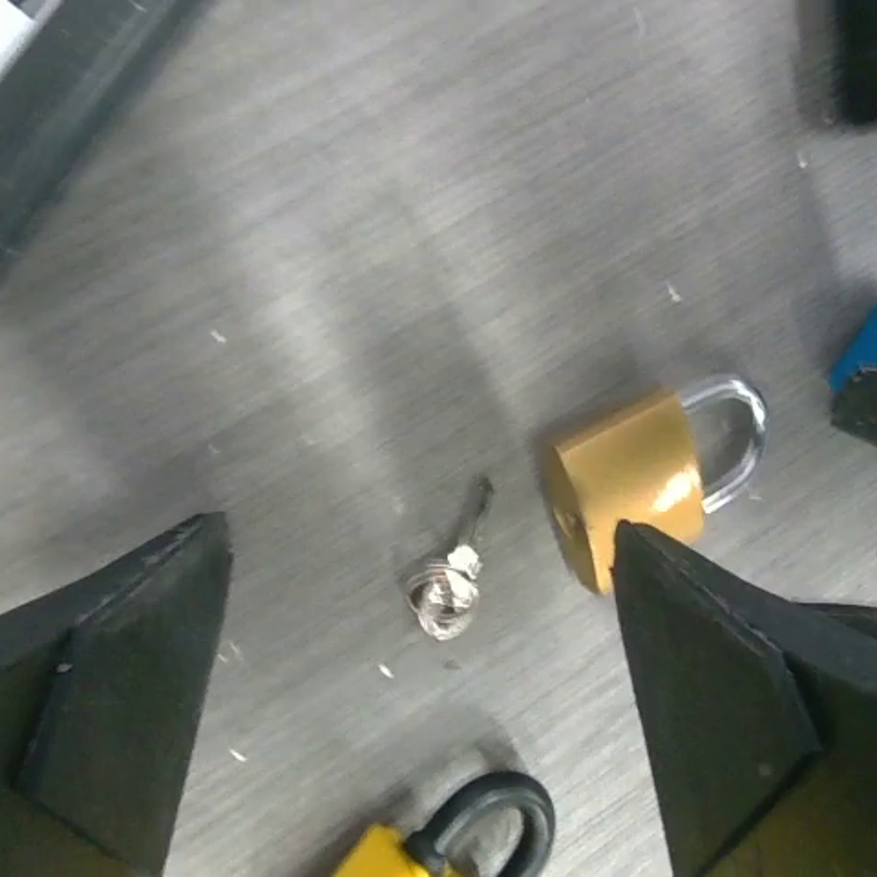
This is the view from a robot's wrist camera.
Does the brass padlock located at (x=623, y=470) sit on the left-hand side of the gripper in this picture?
No
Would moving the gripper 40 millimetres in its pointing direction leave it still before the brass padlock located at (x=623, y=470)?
No
